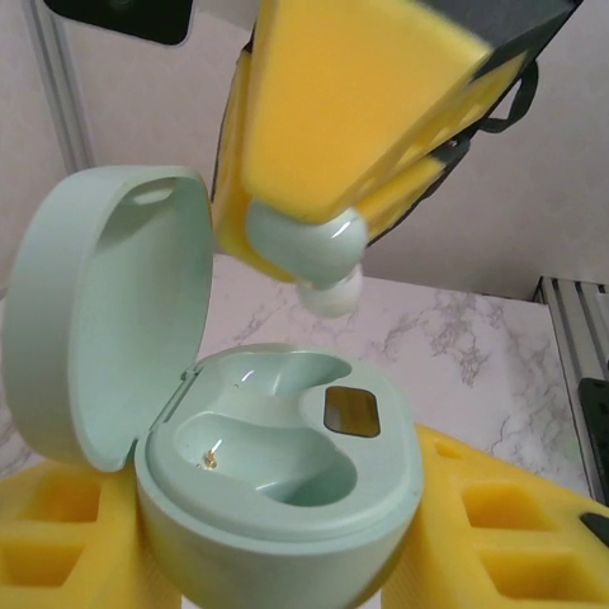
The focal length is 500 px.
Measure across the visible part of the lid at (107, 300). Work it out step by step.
Actual size ≈ 3.7 cm
Edges: (70, 461), (139, 166)
Apparent size = √((139 - 70)² + (461 - 166)²) = 303 px
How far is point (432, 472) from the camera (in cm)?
6.8
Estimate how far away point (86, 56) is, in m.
0.71
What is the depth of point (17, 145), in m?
0.69
